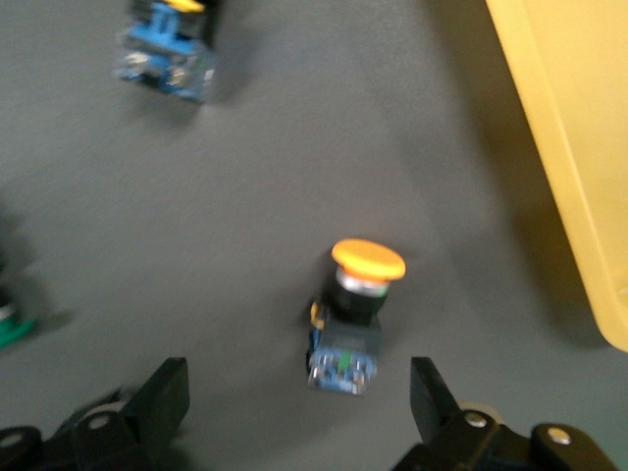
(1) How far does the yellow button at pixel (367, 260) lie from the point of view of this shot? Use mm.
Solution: Around 192 millimeters.
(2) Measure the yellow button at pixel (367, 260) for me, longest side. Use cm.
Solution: Maybe 3.9 centimeters.
